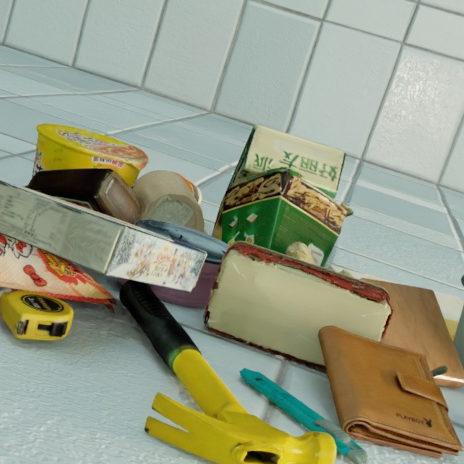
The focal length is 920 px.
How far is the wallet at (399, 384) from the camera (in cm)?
79.3
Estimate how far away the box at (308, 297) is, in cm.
88.1
